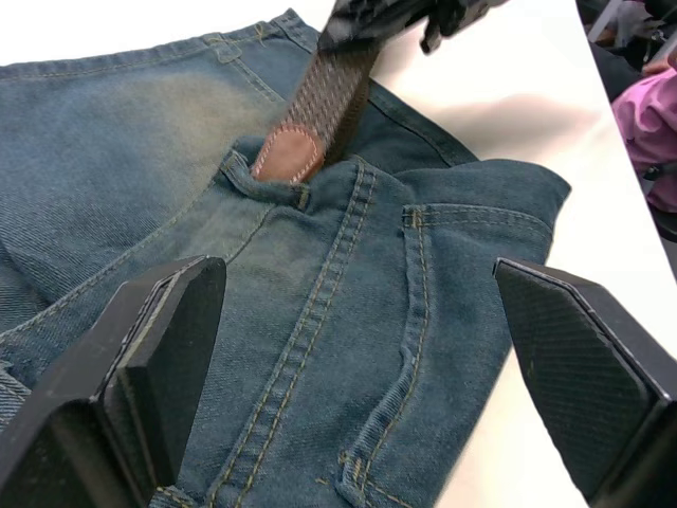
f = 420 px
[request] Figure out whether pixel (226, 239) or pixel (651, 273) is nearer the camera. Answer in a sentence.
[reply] In the depth comparison of pixel (651, 273) and pixel (226, 239), the closer one is pixel (226, 239).
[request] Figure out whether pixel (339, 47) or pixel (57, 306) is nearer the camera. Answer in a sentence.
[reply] In the depth comparison of pixel (57, 306) and pixel (339, 47), the closer one is pixel (57, 306).
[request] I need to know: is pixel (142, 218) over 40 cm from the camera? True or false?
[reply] false
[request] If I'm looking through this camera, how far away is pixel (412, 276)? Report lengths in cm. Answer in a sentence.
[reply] Pixel (412, 276) sits 21.4 cm from the camera.
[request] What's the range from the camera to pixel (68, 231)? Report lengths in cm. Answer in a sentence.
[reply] The distance from the camera to pixel (68, 231) is 20.1 cm.
